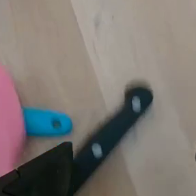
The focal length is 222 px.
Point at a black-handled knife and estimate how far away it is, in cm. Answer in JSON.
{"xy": [111, 140], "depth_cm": 14.0}
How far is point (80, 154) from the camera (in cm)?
13.5
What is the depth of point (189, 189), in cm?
14.9
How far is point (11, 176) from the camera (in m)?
0.069
